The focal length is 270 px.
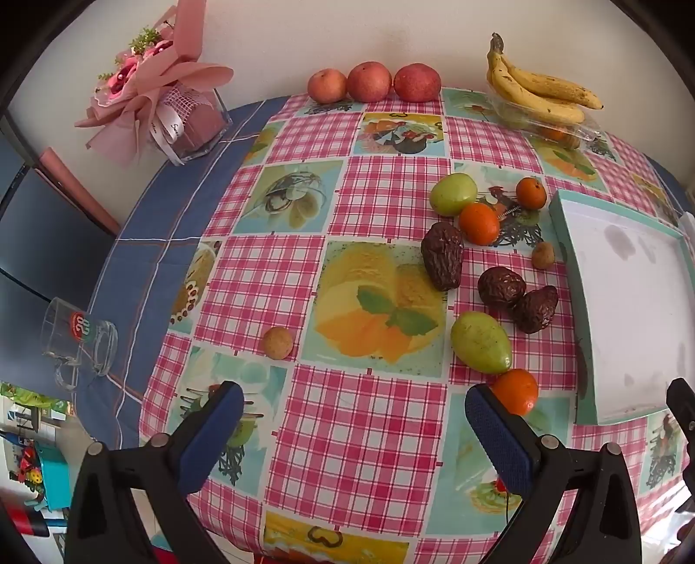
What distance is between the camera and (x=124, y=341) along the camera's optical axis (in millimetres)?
265

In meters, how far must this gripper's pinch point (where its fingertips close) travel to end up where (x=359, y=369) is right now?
0.078

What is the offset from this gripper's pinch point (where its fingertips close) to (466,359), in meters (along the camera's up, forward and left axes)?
(-0.002, 0.041, -0.080)

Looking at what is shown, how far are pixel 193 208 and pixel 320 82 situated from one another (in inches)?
11.69

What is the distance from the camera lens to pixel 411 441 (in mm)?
177

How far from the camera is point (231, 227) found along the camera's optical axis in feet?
0.954

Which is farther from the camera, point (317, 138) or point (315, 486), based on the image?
point (317, 138)

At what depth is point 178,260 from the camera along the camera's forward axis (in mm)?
292

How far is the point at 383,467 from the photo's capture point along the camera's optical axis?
17.1 cm

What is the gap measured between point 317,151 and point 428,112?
0.620 feet

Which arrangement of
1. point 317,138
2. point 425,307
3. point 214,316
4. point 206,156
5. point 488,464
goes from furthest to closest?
1. point 206,156
2. point 317,138
3. point 214,316
4. point 425,307
5. point 488,464

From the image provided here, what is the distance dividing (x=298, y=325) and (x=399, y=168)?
0.210 metres

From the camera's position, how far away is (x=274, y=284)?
24.9 centimetres

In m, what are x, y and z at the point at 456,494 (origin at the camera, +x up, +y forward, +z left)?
(-0.142, 0.152, -0.078)

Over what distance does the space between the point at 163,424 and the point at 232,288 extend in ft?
0.547

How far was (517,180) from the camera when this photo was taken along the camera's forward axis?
24.5 cm

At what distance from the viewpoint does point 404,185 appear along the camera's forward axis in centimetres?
26.9

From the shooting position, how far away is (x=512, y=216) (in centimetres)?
23.3

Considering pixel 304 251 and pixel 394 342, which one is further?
pixel 304 251

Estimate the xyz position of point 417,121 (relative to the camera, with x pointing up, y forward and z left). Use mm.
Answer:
(265, 308, -94)

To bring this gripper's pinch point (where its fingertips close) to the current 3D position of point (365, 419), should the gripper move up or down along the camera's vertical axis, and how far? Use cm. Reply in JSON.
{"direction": "down", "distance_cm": 5.2}

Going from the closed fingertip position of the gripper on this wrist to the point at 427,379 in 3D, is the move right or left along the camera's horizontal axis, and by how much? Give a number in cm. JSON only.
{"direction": "right", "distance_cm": 5.8}

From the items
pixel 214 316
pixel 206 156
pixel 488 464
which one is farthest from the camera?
pixel 206 156

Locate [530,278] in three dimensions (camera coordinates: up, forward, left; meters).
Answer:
(0.025, 0.207, -0.166)

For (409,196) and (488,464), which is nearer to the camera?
(488,464)

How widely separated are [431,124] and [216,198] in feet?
1.055

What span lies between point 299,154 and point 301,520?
1.346ft
